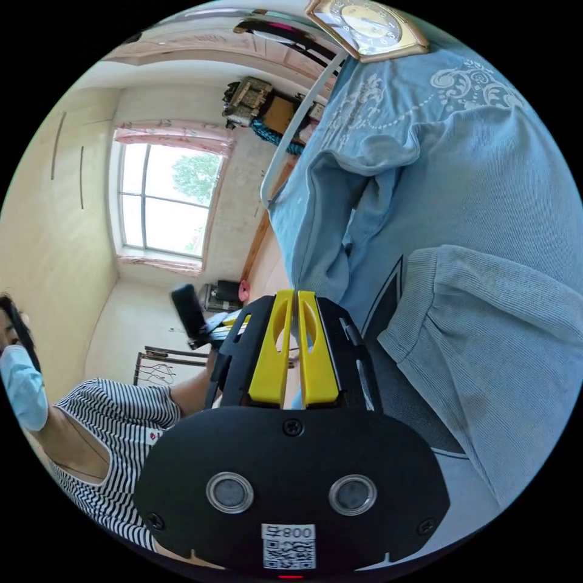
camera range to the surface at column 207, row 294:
4.07 m
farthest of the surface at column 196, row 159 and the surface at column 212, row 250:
The surface at column 212, row 250
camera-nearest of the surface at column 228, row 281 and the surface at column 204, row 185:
The surface at column 204, row 185
